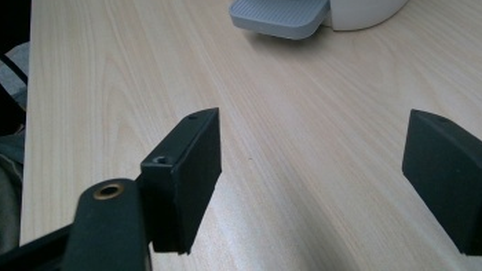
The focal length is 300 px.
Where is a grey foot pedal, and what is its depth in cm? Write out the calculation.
Location: (280, 14)
Edges: (232, 5), (323, 19)
Apparent span = √((323 - 232)² + (19 - 5)²) = 92 px
Physical span ≈ 6.7 cm
Distance = focal length · physical span / apparent span = 300 · 6.7 / 92 = 21.8 cm
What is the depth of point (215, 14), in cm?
26.5
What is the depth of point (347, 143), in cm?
16.9
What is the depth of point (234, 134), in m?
0.19
